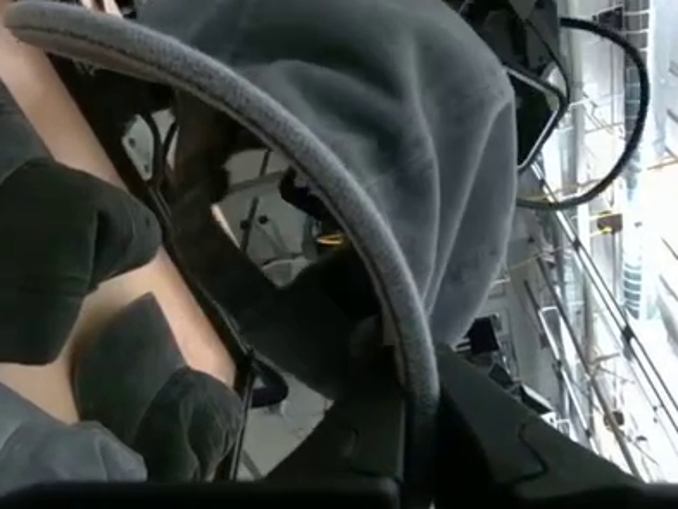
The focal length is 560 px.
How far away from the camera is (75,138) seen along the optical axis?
51.1 centimetres

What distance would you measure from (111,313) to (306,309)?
42.0cm

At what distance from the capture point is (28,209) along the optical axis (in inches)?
13.79

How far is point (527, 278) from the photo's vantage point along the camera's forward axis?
5.284 metres

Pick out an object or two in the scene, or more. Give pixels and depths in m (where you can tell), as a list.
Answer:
- dark hats (4,233): 0.341 m
- crown (368,99)

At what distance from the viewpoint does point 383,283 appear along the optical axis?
8.3 centimetres

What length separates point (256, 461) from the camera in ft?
9.148

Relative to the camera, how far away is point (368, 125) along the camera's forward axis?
9.9 cm

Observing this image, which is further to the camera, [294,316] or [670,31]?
[670,31]

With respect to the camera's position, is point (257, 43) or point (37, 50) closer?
point (257, 43)

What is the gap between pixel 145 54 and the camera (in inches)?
3.15

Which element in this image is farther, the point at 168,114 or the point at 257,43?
the point at 168,114

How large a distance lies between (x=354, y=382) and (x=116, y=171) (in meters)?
0.538

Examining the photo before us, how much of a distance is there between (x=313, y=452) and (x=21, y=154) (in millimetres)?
380

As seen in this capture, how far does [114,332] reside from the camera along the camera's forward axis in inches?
17.55

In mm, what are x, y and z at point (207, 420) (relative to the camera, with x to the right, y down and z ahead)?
(-115, 146, 486)

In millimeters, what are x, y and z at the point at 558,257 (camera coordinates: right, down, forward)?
(2084, 36, 5201)
